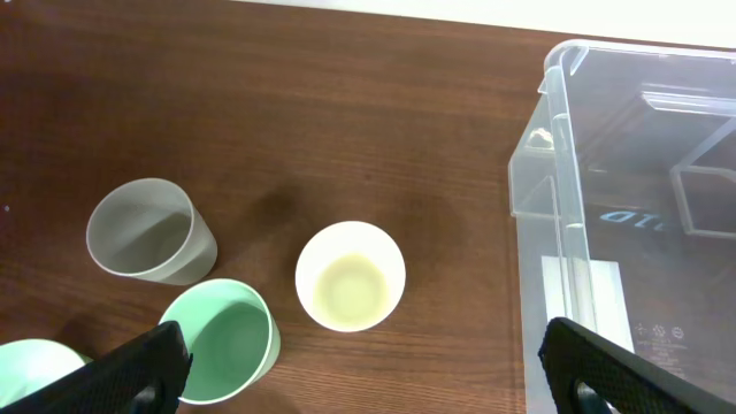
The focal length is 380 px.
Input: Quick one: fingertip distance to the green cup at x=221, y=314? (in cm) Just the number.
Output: 25.0
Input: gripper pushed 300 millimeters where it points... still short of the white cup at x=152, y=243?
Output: No.
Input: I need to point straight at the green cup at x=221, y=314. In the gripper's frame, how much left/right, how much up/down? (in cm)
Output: left: 12.1, down: 14.2
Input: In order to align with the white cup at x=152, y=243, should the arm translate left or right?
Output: left
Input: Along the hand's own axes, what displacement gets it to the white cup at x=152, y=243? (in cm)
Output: left: 19.8, down: 10.6, forward: 22.0
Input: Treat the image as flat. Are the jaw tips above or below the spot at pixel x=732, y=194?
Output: Below.
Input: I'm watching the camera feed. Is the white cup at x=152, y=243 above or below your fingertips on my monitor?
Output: Above.
